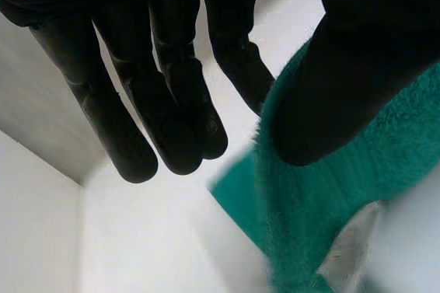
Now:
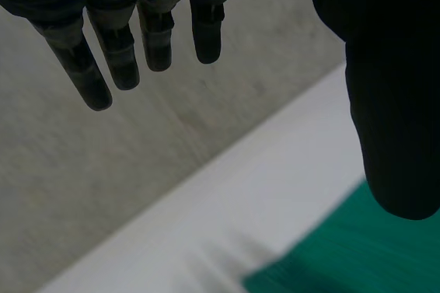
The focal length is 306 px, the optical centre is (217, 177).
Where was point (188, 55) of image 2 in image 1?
out of view
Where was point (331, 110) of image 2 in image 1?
out of view
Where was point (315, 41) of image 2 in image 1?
out of view
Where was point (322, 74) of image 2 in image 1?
out of view
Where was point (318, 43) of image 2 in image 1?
out of view
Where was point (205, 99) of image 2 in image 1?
out of view
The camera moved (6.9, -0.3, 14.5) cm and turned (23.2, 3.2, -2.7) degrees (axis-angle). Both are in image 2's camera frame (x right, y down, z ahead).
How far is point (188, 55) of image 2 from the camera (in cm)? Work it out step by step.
In image 1: out of view, so can't triangulate
Depth by eye: about 63.6 cm
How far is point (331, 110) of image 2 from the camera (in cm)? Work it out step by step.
In image 1: out of view, so can't triangulate
Depth by eye: about 51.8 cm
